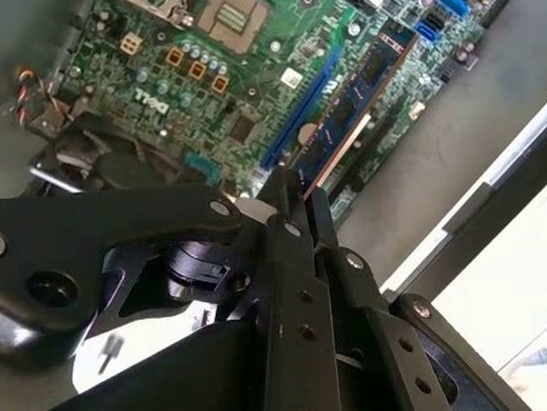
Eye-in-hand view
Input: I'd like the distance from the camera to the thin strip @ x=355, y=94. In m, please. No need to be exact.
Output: 0.16 m
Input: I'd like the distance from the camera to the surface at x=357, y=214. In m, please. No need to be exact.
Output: 0.40 m
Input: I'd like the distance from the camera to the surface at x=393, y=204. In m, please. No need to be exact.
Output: 0.36 m
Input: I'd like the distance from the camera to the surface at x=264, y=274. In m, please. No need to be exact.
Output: 0.10 m
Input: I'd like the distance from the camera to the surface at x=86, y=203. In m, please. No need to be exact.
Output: 0.09 m
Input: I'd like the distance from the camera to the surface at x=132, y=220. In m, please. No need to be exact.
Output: 0.09 m
